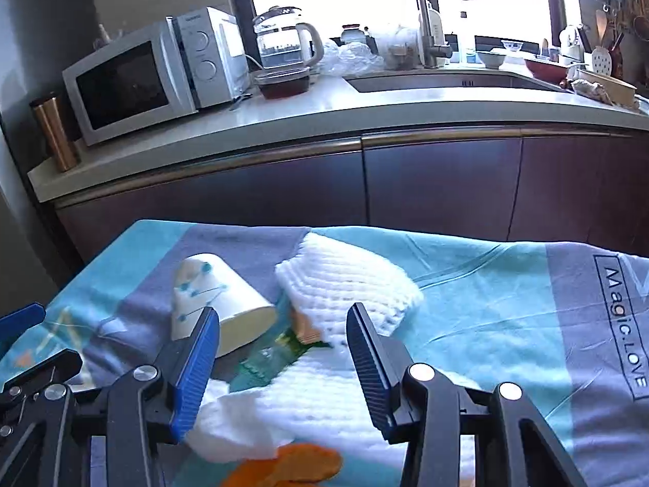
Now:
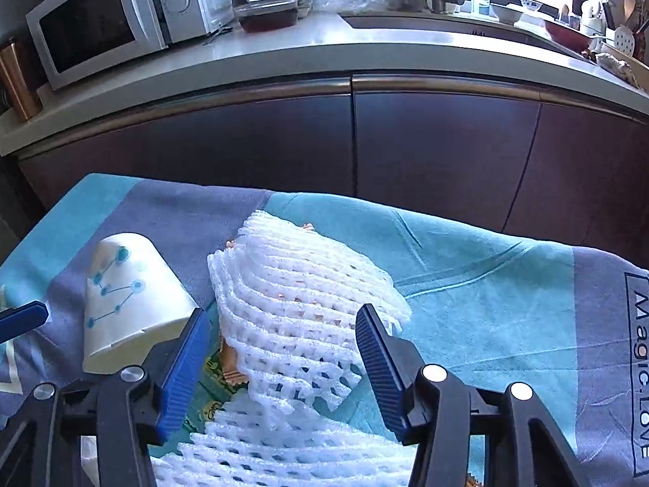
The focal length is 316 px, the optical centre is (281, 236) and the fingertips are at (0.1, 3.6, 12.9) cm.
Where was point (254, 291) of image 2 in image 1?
[308, 286]
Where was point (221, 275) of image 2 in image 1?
[288, 276]
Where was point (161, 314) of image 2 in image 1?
[242, 306]
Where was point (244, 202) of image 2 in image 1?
[289, 236]
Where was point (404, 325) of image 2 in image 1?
[418, 307]
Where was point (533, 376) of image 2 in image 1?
[523, 332]
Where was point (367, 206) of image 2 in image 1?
[383, 231]
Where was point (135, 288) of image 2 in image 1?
[222, 289]
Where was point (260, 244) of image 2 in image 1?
[315, 251]
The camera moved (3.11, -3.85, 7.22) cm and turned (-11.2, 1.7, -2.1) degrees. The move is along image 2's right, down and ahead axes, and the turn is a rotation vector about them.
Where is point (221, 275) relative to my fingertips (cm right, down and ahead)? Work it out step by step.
Same point in image 1: (288, 276)
Lens distortion: small
Corrected for the turn = (288, 276) rotated by (11.2, -1.7, 2.1) degrees = (278, 214)
Parallax in y = 214 - 275 = -61 px
Pixels from centre = 214 - 236 = -22 px
Depth = (focal length · move down - pixels from centre · move ahead) / parallax = (316 · (-3.85) - (-22) · 7.22) / (-61) = (-1216.6 - (-158.84)) / (-61) = -1057.76 / (-61) = 17.3 cm
Right of the camera = (x - centre x) · depth / focal length = (221 - 281) · 17.3 / 316 = -3.3 cm
Down from the camera = (y - centre y) · depth / focal length = (275 - 236) · 17.3 / 316 = 2.1 cm
Offset = (right, down, depth) - fingertips = (-3.3, 2.1, 17.3) - (0.1, 3.6, 12.9) = (-3.4, -1.5, 4.4) cm
Between the fingers? no
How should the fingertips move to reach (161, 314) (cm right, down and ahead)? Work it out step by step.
Same point in image 1: (242, 306)
Lens distortion: too large to triangulate
Depth ≈ 15.9 cm
Right of the camera ≈ -6.5 cm
Down from the camera ≈ 4.2 cm
Offset = (right, down, depth) - fingertips = (-6.5, 4.2, 15.9) - (0.1, 3.6, 12.9) = (-6.6, 0.6, 3.0) cm
Between the fingers? no
